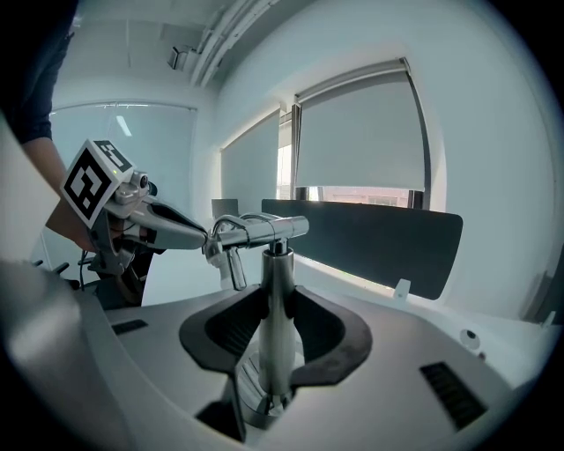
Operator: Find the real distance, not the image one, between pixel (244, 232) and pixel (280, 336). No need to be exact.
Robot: Between pixel (244, 232) and pixel (280, 336), the distance is 4 in.
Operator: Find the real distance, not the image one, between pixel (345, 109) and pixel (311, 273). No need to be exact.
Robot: Between pixel (345, 109) and pixel (311, 273), the distance is 34 in.
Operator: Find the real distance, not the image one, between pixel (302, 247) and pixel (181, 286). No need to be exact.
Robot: Between pixel (302, 247) and pixel (181, 286), the distance is 19 in.
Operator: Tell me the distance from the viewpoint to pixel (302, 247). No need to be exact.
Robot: The estimated depth of pixel (302, 247) from the camera is 22 in.
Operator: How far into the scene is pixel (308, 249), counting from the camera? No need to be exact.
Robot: In camera coordinates, pixel (308, 249) has a depth of 21 in.
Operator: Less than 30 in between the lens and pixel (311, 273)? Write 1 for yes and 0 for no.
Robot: 1
